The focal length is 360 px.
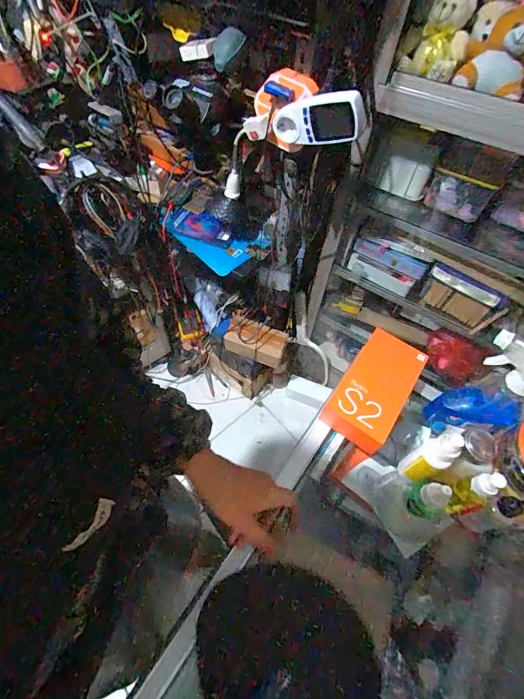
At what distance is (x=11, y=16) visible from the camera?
814 mm

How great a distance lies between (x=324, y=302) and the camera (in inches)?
51.07

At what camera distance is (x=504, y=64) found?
2.023 feet

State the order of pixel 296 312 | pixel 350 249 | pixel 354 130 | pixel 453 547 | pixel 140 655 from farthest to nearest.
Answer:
pixel 296 312
pixel 350 249
pixel 453 547
pixel 354 130
pixel 140 655

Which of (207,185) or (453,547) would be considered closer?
(453,547)

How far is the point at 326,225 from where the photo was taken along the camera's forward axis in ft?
3.32

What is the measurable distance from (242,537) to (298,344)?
3.127 ft

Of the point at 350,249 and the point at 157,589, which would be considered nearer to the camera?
the point at 157,589

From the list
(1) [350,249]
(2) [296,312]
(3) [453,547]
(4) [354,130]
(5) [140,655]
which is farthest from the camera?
(2) [296,312]

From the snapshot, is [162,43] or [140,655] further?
[162,43]

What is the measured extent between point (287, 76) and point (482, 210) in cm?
57.3

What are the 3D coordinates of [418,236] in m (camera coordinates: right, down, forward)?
(0.410, -0.302, 0.949)

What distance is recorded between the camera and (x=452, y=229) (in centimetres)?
95.1

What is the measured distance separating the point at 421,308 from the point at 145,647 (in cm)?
97.4

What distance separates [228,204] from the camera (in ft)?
3.15

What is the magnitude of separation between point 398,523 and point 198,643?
0.33 m

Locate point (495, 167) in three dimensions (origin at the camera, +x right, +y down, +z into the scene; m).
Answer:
(0.506, -0.400, 0.776)

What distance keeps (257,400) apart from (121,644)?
117.1cm

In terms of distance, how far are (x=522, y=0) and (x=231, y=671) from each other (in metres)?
1.17

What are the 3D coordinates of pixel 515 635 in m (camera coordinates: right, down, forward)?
(0.385, 0.429, 0.617)

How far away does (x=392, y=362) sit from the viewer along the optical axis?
0.57m

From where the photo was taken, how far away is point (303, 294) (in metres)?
1.20

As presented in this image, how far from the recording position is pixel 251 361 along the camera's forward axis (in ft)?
4.33
